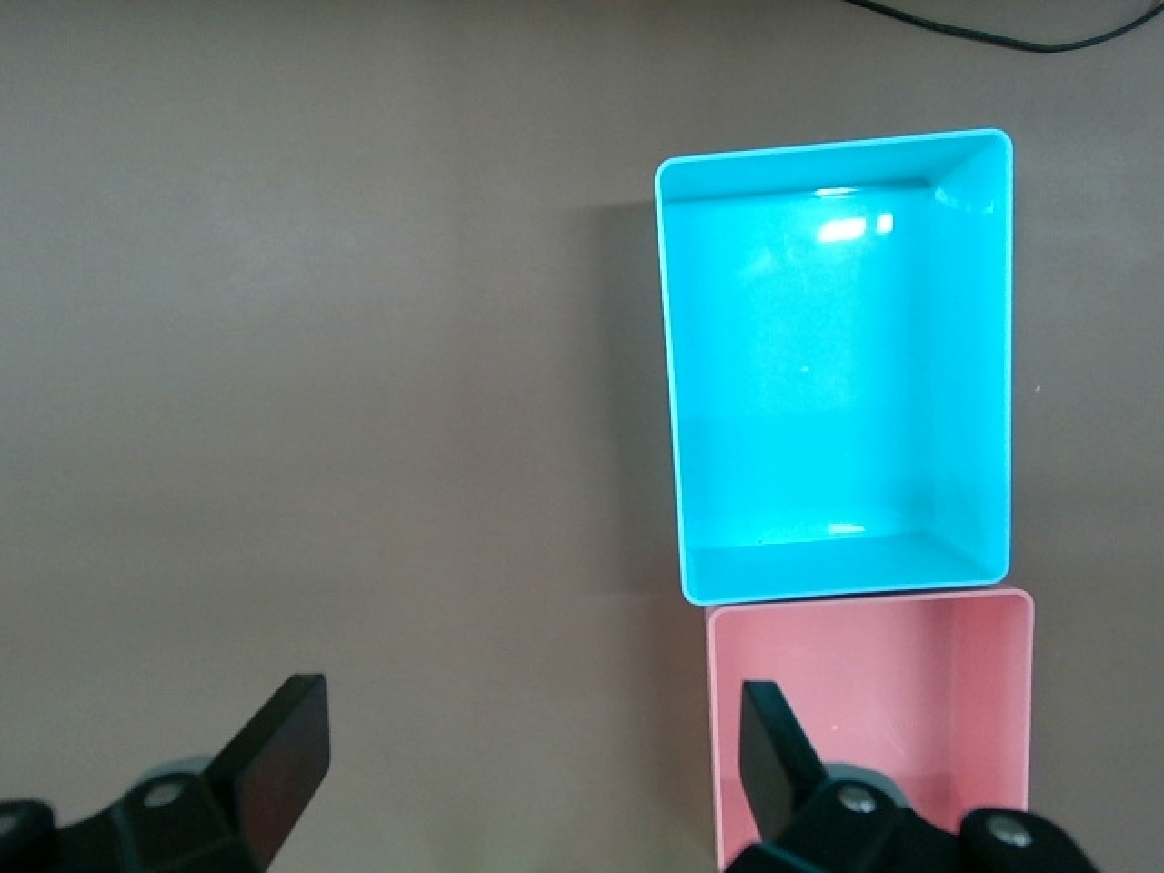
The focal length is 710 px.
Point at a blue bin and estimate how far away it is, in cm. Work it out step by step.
Position in the image: (839, 271)
Endpoints: (670, 379), (1009, 356)
Apparent size = sqrt((1009 - 670)^2 + (379 - 356)^2) = 340 px
Real size: about 25.1 cm
Distance from the camera = focal length * real size / apparent size = 710 * 25.1 / 340 = 52.4 cm
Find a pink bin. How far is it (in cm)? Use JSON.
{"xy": [906, 686], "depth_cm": 63.2}
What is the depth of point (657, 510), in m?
0.616
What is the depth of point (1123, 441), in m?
0.594
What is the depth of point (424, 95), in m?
0.570
